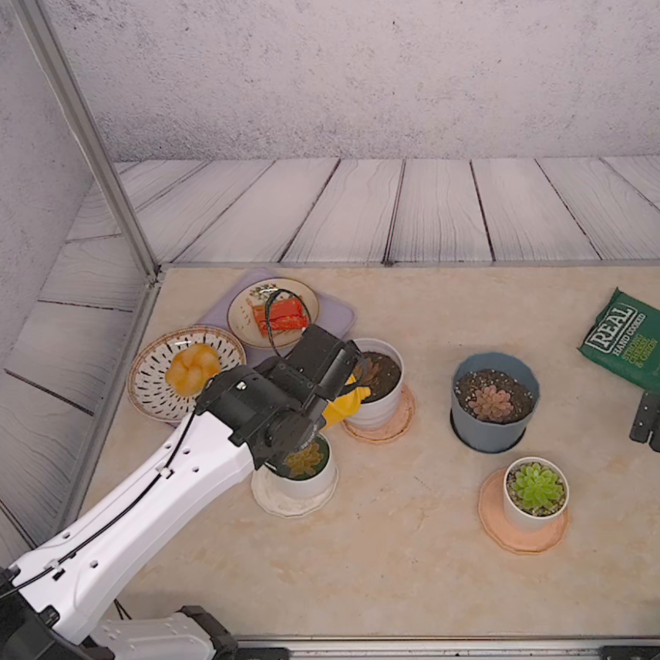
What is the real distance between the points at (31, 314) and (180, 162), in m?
0.38
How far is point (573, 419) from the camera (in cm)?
100.6
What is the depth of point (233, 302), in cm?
112.8
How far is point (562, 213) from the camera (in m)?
1.17
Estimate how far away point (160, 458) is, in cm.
47.1
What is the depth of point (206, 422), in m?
0.50
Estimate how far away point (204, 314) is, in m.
1.14
